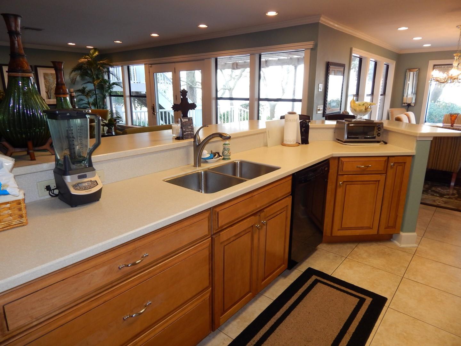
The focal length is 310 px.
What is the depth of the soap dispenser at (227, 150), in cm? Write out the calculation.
Endpoints: (226, 140), (226, 160)
Physical span: about 15.1 cm
Span in the image = 160 - 140 = 20 px
Depth = focal length * physical span / span in the image = 310 * 15.1 / 20 = 234.1 cm
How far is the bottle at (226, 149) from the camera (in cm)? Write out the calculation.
Endpoints: (226, 140), (226, 160)
Physical span: about 15.3 cm
Span in the image = 160 - 140 = 20 px
Depth = focal length * physical span / span in the image = 310 * 15.3 / 20 = 237.2 cm
